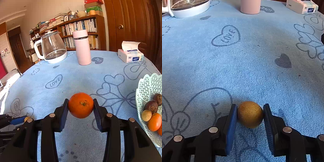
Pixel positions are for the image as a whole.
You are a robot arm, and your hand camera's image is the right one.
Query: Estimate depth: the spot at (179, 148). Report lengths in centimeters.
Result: approx. 6 centimeters
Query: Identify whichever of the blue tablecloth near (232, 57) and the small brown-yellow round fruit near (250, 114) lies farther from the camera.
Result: the blue tablecloth
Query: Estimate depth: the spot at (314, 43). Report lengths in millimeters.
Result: approx. 240 millimeters
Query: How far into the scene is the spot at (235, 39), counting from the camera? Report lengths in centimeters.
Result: approx. 23 centimeters
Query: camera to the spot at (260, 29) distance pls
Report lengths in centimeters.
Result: approx. 26 centimeters
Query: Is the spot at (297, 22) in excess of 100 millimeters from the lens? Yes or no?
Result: yes
